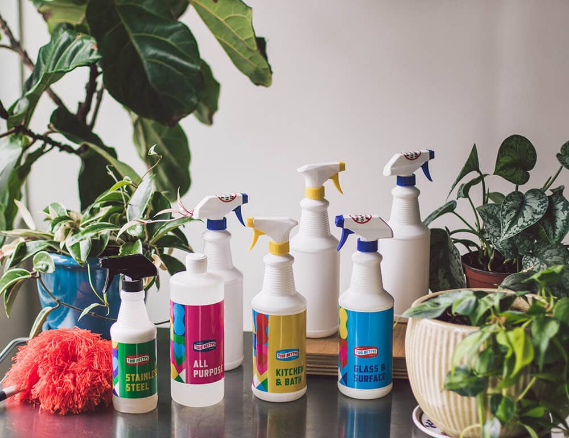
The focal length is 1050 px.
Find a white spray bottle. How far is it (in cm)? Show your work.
Pixel: (277, 318)
Endpoints: (273, 217), (280, 400)
Apparent span = √((280 - 273)² + (400 - 217)²) = 183 px
Real span ≈ 28.3 cm
Distance from the camera = focal length × real span / apparent span = 1050 × 28.3 / 183 = 162.4 cm
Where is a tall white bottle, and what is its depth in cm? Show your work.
Pixel: (365, 313)
Endpoints: (365, 214), (366, 397)
Apparent span = √((366 - 365)² + (397 - 214)²) = 183 px
Real span ≈ 28.3 cm
Distance from the camera = focal length × real span / apparent span = 1050 × 28.3 / 183 = 162.4 cm
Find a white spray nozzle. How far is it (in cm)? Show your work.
Pixel: (363, 230)
Endpoints: (335, 225), (392, 235)
Apparent span = √((392 - 335)² + (235 - 225)²) = 58 px
Real span ≈ 8.8 cm
Distance from the camera = focal length × real span / apparent span = 1050 × 8.8 / 58 = 159.3 cm
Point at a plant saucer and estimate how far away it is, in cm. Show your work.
Pixel: (427, 424)
Endpoints: (413, 411), (449, 437)
Apparent span = √((449 - 413)² + (437 - 411)²) = 44 px
Real span ≈ 6.7 cm
Distance from the camera = focal length × real span / apparent span = 1050 × 6.7 / 44 = 159.9 cm
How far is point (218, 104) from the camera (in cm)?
228.2
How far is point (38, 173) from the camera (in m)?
2.431
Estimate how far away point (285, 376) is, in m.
1.644
